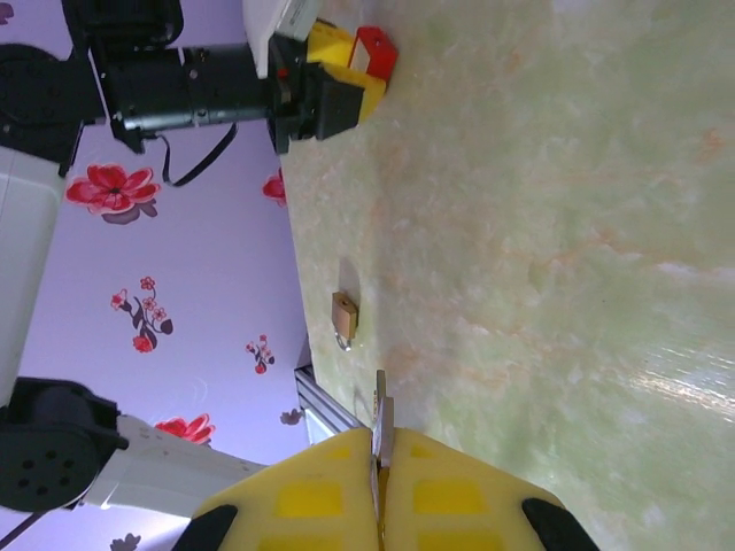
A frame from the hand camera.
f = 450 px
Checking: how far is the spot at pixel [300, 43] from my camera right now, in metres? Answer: approximately 0.313 m
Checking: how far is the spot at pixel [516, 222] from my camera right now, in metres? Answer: approximately 0.293 m
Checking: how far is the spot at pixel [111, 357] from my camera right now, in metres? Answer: approximately 0.664 m
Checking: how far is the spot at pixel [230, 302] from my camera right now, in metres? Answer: approximately 0.740 m
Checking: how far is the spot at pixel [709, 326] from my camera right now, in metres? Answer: approximately 0.205 m
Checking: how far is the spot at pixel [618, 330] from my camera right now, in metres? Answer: approximately 0.245 m
